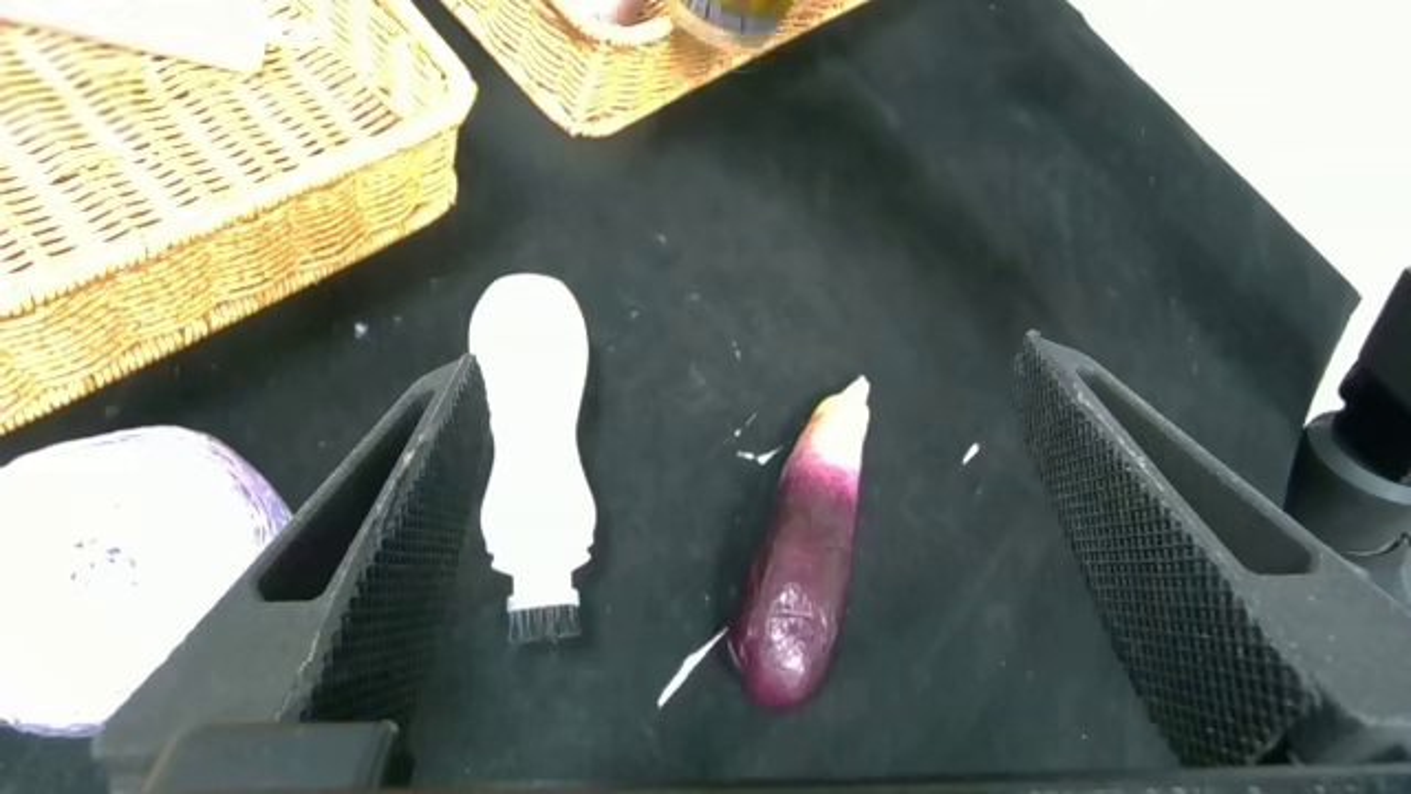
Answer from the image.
The width across the eggplant at (796, 594) works out to 3 centimeters.
Seen from the camera, the eggplant at (796, 594) lies at a depth of 28 centimeters.
